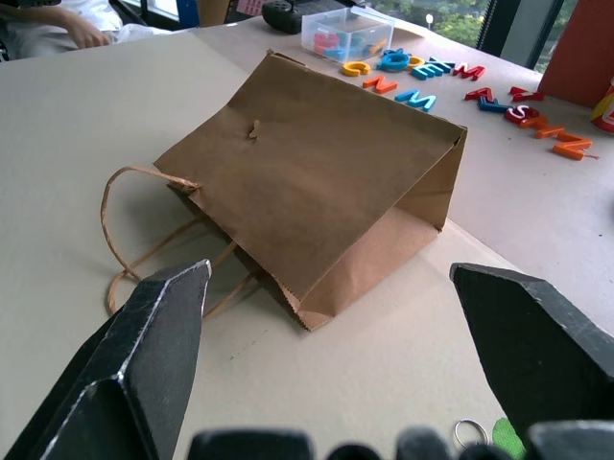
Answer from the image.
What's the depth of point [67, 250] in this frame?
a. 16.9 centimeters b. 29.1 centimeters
b
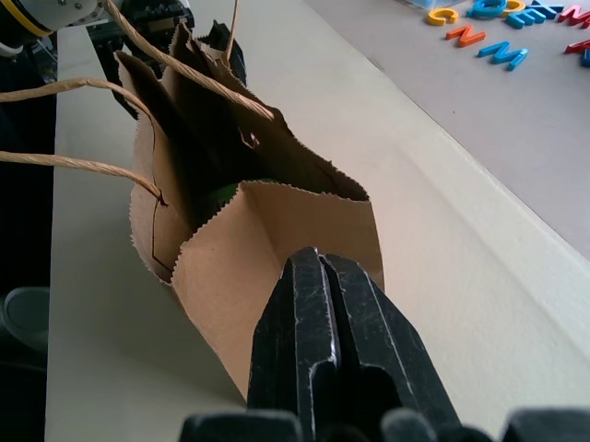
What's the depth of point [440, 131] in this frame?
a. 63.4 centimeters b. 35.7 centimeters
b
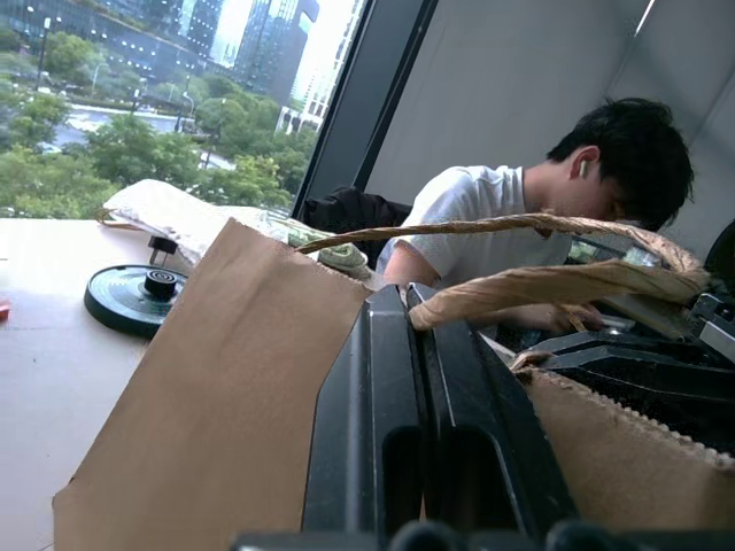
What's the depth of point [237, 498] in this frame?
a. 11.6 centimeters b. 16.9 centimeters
a
